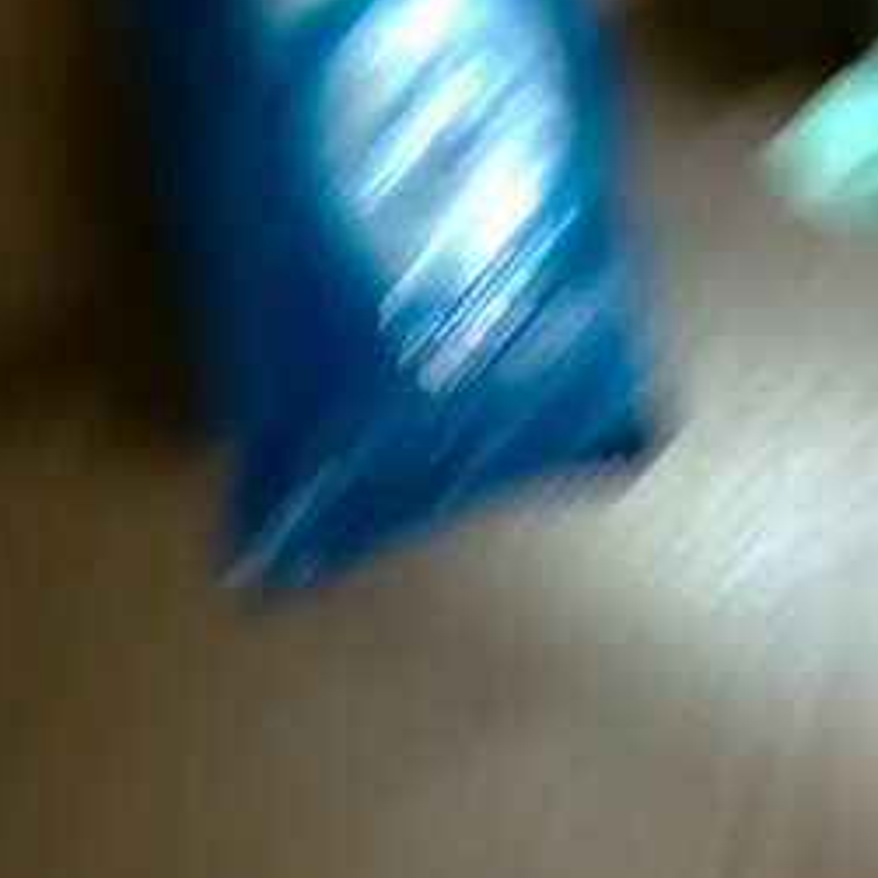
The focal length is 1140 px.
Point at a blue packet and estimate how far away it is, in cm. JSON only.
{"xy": [428, 236], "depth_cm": 12.3}
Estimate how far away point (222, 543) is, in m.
0.163
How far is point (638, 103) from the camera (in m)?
0.156
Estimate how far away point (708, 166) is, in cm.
16.2
